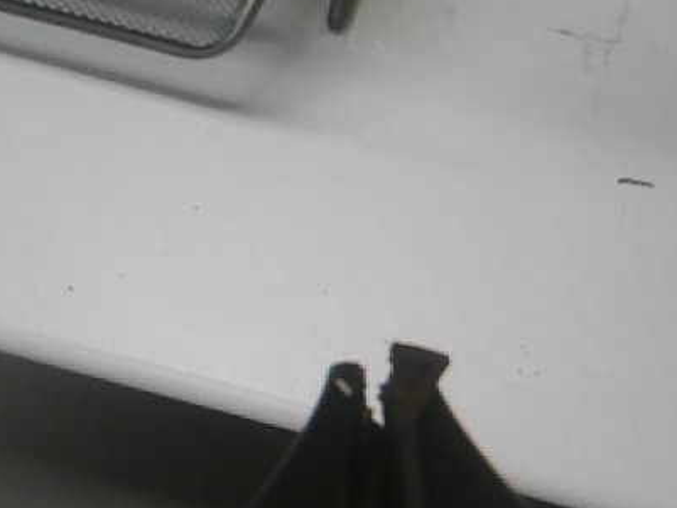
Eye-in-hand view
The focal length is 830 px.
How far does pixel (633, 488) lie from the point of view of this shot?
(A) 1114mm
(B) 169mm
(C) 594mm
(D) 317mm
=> D
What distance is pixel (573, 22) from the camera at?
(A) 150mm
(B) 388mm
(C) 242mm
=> B
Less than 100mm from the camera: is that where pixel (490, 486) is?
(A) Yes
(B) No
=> A
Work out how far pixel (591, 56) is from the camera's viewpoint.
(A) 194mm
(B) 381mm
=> B
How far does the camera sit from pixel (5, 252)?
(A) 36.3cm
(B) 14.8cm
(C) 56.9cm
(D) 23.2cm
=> A
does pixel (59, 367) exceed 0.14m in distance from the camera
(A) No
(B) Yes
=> B
